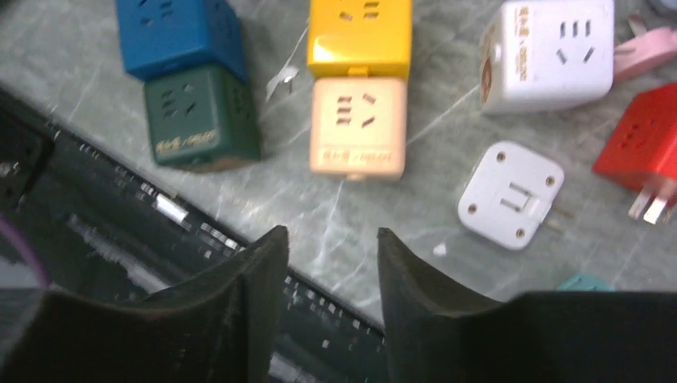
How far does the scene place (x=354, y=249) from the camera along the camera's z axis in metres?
0.27

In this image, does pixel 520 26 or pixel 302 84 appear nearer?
pixel 520 26

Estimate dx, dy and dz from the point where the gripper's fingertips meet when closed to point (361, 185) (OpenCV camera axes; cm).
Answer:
(1.8, -2.2, 11.3)

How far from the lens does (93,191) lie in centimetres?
29.0

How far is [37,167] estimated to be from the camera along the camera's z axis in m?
0.29

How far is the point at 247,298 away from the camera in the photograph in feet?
0.29

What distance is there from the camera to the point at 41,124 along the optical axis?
0.29 m

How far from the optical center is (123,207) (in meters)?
0.29

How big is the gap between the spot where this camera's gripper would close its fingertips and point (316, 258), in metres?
0.13

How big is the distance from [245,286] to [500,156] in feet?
0.68

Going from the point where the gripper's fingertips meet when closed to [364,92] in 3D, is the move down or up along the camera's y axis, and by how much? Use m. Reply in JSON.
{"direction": "up", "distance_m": 0.075}

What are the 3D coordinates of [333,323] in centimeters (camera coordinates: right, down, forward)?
(-0.9, 10.5, 27.1)

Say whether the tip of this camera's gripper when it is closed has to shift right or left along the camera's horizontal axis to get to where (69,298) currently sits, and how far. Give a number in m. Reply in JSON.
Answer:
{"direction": "left", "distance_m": 0.024}

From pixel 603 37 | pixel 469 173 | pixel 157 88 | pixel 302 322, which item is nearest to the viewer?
pixel 603 37

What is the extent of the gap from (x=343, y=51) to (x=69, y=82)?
25.0 cm

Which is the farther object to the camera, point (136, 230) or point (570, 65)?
point (136, 230)

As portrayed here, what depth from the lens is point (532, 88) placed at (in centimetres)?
18.9

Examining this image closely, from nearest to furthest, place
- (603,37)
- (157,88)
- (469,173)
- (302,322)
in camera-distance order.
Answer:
(603,37) → (157,88) → (469,173) → (302,322)

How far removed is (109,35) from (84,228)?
162 millimetres

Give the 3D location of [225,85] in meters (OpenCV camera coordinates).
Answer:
(-0.076, -0.066, 0.220)

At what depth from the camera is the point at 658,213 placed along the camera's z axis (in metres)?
0.22

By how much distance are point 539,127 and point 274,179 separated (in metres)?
0.20

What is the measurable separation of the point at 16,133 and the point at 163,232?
0.15 metres

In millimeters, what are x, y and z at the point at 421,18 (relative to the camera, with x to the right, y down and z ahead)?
(56, -124, 250)

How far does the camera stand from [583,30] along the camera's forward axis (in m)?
0.18

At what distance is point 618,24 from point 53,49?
0.43 m

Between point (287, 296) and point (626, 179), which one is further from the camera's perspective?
point (287, 296)
